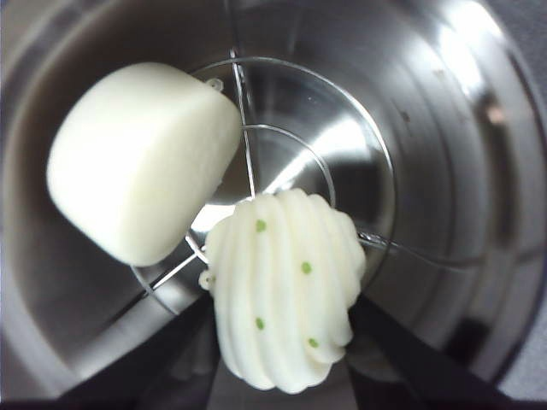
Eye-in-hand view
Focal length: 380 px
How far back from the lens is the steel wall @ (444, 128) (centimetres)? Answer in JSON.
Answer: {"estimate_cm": 11.7}
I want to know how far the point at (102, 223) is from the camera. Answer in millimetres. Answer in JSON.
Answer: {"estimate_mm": 111}
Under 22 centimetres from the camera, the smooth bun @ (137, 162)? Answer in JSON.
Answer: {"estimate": true}
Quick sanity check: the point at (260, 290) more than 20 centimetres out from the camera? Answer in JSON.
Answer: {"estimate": false}
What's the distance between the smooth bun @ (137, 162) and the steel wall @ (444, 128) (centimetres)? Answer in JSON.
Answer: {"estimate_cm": 9.0}
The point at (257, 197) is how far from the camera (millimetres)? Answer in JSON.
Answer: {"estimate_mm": 111}
